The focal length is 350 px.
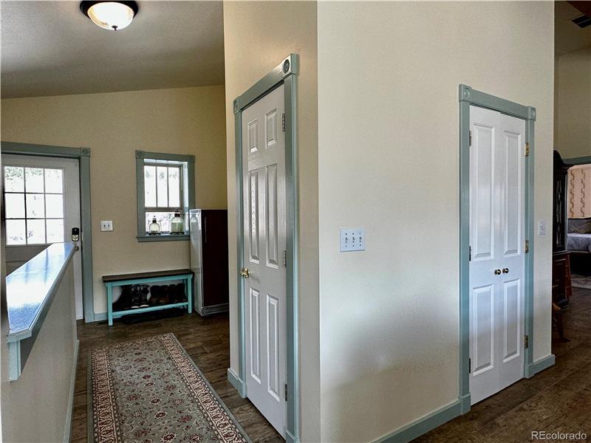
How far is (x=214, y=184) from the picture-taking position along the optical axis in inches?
199

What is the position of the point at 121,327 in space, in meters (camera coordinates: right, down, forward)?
(-2.03, 1.24, 4.07)

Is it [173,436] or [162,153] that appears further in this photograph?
[162,153]

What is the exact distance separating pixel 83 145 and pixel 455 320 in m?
4.36

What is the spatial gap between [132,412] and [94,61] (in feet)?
9.98

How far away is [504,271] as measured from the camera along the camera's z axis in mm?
2518

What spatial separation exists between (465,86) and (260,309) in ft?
6.33

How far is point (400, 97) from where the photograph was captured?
6.31 ft

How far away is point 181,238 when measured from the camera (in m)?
4.82

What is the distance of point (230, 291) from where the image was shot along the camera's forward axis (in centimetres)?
273

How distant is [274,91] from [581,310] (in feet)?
16.2

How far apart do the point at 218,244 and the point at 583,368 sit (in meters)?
3.81

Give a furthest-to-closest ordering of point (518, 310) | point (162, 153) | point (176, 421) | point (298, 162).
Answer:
point (162, 153) → point (518, 310) → point (176, 421) → point (298, 162)

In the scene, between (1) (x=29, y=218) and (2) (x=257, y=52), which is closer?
(2) (x=257, y=52)

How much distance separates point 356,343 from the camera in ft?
5.89

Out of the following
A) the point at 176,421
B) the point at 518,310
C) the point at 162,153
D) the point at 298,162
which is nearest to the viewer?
the point at 298,162

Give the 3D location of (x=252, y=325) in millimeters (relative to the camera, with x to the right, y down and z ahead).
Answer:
(-297, 714, 2398)

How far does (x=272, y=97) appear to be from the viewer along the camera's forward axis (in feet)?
6.75

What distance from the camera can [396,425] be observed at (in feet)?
6.40

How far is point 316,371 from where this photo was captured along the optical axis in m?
1.71

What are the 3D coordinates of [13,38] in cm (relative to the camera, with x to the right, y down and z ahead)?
(-209, -136, 259)

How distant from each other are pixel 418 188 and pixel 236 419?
1.83 metres
